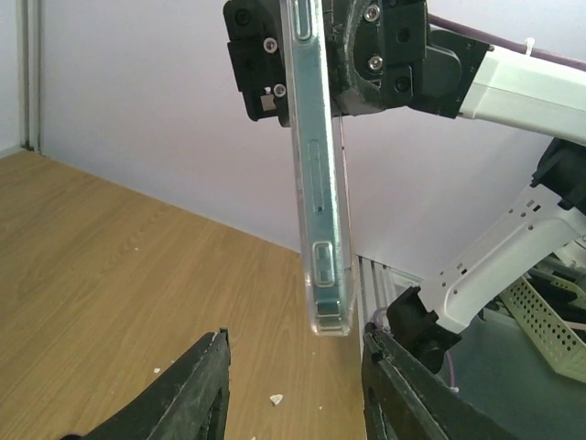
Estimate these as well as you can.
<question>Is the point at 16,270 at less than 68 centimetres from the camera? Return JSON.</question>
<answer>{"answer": true}</answer>
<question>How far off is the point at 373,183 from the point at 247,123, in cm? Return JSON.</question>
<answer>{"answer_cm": 27}</answer>
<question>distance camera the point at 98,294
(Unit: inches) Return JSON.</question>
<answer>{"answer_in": 19}</answer>
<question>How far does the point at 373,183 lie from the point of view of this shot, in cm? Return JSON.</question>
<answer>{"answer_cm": 72}</answer>
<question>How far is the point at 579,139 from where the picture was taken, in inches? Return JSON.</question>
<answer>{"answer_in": 13}</answer>
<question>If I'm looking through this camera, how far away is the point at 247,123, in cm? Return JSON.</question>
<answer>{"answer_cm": 68}</answer>
